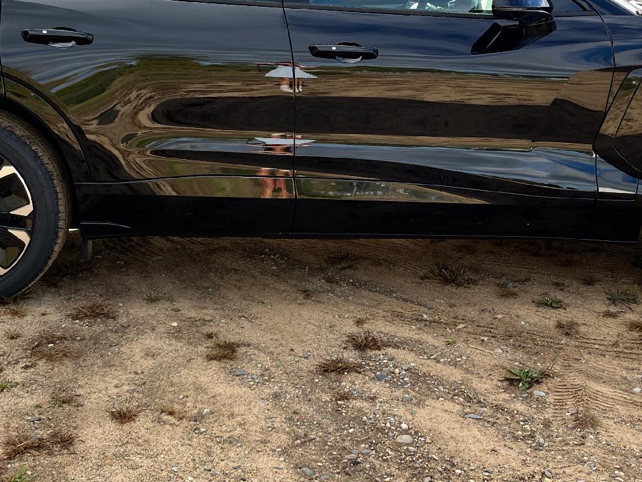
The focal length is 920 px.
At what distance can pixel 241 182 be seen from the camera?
3.82 meters

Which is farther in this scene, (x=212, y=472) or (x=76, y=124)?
(x=76, y=124)

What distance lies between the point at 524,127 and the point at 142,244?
2.11m

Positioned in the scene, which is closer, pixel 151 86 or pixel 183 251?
pixel 151 86

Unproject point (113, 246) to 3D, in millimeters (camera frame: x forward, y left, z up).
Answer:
(4786, 1085, -27)

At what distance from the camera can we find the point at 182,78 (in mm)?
3717

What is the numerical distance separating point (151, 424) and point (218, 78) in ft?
4.66

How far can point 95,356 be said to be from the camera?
3.57m

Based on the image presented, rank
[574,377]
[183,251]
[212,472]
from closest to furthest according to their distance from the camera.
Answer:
[212,472] → [574,377] → [183,251]

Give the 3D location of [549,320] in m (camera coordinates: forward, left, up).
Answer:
(4.00, -0.98, -0.33)

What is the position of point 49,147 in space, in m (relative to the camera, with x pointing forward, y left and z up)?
(3.83, 1.16, 0.40)

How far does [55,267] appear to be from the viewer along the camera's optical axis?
4506 mm

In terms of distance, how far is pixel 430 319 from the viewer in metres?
3.98

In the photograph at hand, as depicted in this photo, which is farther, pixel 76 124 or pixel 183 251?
pixel 183 251

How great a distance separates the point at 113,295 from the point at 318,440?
4.87 feet

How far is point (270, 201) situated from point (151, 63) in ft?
2.49

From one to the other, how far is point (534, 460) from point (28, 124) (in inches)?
95.1

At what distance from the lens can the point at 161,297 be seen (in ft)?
13.6

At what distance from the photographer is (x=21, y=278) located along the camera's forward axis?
391 centimetres

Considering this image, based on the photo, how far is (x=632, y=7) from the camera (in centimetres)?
391

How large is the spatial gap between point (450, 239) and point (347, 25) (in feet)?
3.79

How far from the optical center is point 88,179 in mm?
3833

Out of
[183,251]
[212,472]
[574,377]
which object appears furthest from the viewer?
[183,251]
